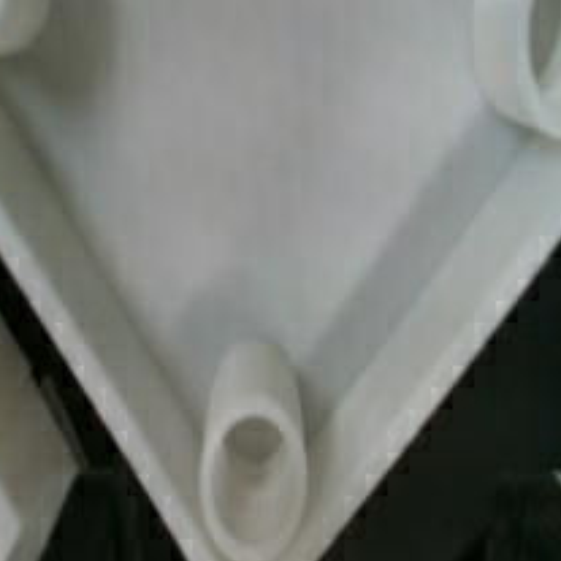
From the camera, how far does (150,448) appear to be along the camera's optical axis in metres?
0.13

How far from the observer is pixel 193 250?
0.461 ft

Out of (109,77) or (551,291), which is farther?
(551,291)

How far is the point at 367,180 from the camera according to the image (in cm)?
13.9

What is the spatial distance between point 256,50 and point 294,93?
0.045ft

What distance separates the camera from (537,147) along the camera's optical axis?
0.459 feet

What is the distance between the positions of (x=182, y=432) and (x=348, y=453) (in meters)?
0.06

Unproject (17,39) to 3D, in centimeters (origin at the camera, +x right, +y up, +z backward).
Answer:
(-7.4, 3.8, -12.0)

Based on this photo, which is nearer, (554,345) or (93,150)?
(93,150)

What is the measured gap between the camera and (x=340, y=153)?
0.14m

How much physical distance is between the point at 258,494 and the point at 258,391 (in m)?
0.03

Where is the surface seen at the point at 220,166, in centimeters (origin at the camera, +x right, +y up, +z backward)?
(-1.9, 2.0, -13.6)

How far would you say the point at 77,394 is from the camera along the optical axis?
0.485 feet

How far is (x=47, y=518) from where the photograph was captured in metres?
0.07

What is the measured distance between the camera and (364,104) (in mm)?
135

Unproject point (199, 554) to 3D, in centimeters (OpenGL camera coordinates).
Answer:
(-2.7, -5.0, -14.1)

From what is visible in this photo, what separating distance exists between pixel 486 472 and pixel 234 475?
0.311 feet

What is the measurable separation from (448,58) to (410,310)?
0.157ft

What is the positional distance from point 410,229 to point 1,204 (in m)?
0.12

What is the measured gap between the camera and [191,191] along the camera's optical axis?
0.450ft
